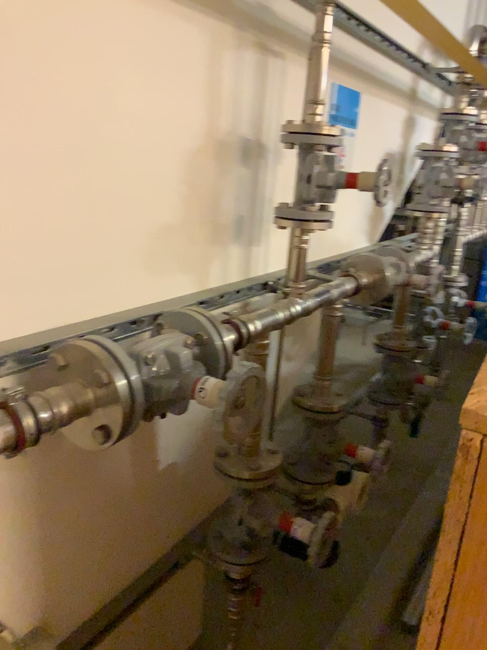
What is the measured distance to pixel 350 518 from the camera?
2.47m

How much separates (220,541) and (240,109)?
1.09 m

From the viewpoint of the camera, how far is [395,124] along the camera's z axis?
215 cm

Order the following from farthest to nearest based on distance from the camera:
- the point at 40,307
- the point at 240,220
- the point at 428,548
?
the point at 428,548 > the point at 240,220 > the point at 40,307

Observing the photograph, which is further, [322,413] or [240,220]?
[322,413]

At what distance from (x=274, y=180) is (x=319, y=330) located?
58cm

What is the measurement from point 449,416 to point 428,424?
14 centimetres

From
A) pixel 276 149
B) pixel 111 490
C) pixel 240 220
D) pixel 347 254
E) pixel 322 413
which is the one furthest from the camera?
pixel 347 254

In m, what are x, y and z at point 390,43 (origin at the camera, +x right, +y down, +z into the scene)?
(0.51, -0.94, 1.85)

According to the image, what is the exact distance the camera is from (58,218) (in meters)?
0.91

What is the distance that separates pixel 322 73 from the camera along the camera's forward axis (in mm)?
1168

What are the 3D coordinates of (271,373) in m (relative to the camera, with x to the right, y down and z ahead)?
(0.08, 0.15, 1.46)

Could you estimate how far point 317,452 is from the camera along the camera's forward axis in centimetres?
165

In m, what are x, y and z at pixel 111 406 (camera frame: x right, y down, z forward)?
(-0.18, 0.12, 0.76)

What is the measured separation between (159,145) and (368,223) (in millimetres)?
1182

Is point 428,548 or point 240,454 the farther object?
point 428,548

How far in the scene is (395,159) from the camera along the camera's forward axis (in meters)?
2.18

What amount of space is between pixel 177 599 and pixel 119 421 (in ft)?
3.19

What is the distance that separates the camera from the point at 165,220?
3.72ft

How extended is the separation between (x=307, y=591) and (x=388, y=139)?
1.75 meters

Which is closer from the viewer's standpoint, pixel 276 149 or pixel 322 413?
pixel 276 149

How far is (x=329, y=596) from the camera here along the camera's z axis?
2014 mm

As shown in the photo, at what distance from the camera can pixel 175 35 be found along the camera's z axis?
3.41 feet
